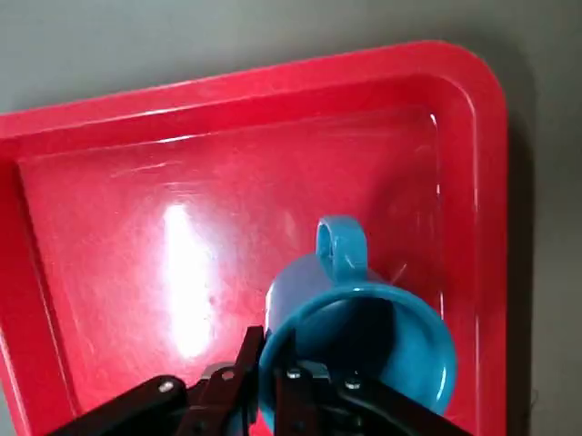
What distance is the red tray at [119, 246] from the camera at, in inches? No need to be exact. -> approx. 10 in
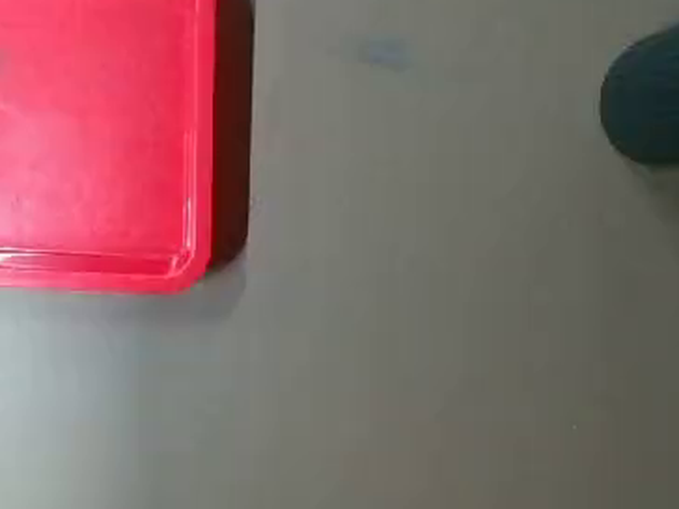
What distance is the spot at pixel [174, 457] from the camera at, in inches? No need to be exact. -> approx. 22 in
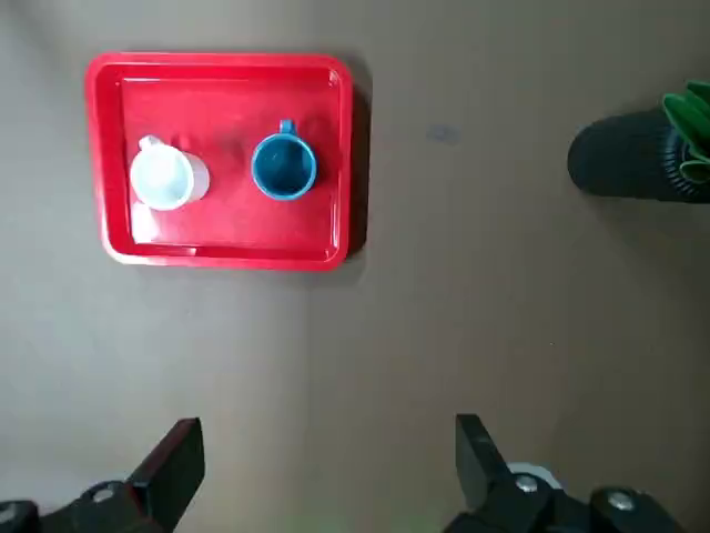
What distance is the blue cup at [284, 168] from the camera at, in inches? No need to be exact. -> approx. 22 in
